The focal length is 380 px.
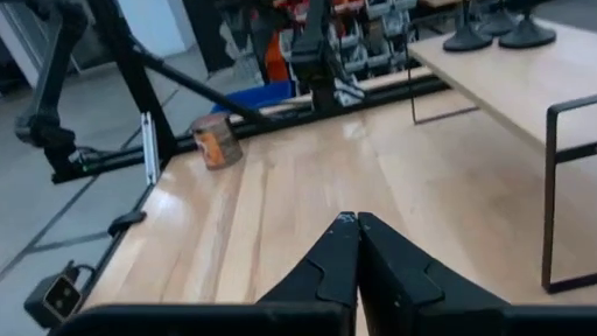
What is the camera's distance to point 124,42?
0.739m

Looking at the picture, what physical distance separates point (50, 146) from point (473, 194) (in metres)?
0.851

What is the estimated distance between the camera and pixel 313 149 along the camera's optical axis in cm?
70.5

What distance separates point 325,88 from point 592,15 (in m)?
3.648

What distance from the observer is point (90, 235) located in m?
2.484

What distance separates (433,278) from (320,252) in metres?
0.023

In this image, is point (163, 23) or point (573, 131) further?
point (163, 23)

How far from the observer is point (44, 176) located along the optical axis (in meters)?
3.651

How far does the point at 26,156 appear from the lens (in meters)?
4.290

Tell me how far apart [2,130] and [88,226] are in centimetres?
401.9

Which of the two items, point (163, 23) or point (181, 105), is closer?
point (181, 105)

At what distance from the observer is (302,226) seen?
0.514 metres

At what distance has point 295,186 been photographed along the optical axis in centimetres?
60.9

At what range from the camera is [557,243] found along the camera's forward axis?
1.223 ft

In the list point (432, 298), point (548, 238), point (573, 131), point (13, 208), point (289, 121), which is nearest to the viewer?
point (432, 298)

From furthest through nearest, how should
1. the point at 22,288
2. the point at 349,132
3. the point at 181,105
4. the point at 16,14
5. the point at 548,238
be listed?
the point at 16,14, the point at 181,105, the point at 22,288, the point at 349,132, the point at 548,238

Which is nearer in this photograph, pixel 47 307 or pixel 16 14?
pixel 47 307

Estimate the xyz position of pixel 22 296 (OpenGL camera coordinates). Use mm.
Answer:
(-1476, -691, -2087)

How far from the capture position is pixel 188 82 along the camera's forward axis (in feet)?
2.560

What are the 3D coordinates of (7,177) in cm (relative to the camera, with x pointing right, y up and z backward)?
(-289.3, -9.8, -386.8)

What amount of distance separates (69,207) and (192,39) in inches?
122.27

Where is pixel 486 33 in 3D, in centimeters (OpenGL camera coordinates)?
(27.8, 19.9, -53.8)

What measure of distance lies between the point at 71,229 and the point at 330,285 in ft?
9.928
